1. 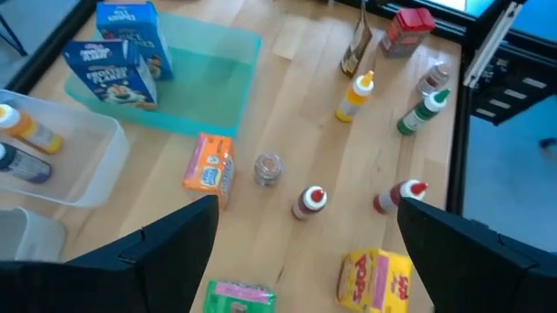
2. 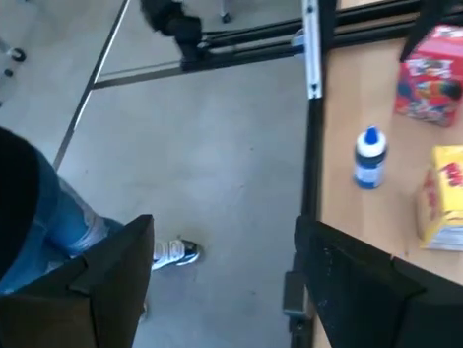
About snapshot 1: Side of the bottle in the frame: left.
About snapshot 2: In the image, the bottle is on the right.
